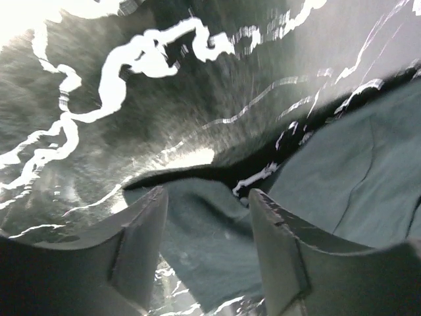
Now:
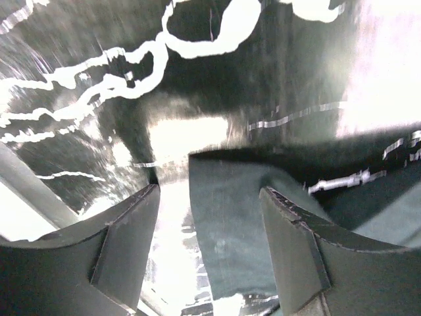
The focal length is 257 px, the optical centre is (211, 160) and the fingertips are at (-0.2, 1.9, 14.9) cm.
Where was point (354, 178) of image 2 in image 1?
[265, 171]
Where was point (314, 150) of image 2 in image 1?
[218, 158]
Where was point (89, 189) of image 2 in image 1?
[53, 236]
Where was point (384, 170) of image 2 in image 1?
[287, 158]
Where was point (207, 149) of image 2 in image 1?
[133, 180]
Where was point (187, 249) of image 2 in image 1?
[159, 270]
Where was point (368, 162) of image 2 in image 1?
[268, 156]
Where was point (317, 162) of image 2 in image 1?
[226, 167]
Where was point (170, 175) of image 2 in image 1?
[114, 208]
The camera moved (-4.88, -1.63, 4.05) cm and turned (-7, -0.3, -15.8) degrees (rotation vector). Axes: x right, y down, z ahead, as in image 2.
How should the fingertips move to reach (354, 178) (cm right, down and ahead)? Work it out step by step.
Same point in image 1: (265, 171)
Lens distortion: small
Corrected for the turn = (265, 171) rotated by (7, 0.3, 15.8) degrees = (266, 154)
Shift in x = 266 - 354 = -88 px
Pixels from centre = 266 - 211 = 55 px
Depth = (focal length · move right - pixels from centre · move ahead) / shift = (257 · (-4.88) - 55 · 4.05) / (-88) = (-1254.16 - 222.75) / (-88) = -1476.91 / (-88) = 16.8 cm
Right of the camera = (x - centre x) · depth / focal length = (354 - 211) · 16.8 / 257 = 9.3 cm
Down from the camera = (y - centre y) · depth / focal length = (178 - 160) · 16.8 / 257 = 1.2 cm
Offset = (right, down, depth) - fingertips = (9.3, 1.2, 16.8) - (-0.2, 1.9, 14.9) = (9.5, -0.7, 1.9) cm
Between the fingers? no
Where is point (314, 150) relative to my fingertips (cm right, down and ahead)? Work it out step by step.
Same point in image 1: (218, 158)
Lens distortion: small
Corrected for the turn = (218, 158) rotated by (7, 0.3, 15.8) degrees = (224, 129)
Shift in x = 224 - 314 = -90 px
Pixels from centre = 224 - 211 = 13 px
Depth = (focal length · move right - pixels from centre · move ahead) / shift = (257 · (-4.88) - 13 · 4.05) / (-90) = (-1254.16 - 52.65) / (-90) = -1306.81 / (-90) = 14.5 cm
Right of the camera = (x - centre x) · depth / focal length = (314 - 211) · 14.5 / 257 = 5.8 cm
Down from the camera = (y - centre y) · depth / focal length = (150 - 160) · 14.5 / 257 = -0.6 cm
Offset = (right, down, depth) - fingertips = (5.8, -0.6, 14.5) - (-0.2, 1.9, 14.9) = (6.0, -2.5, -0.4) cm
Between the fingers? no
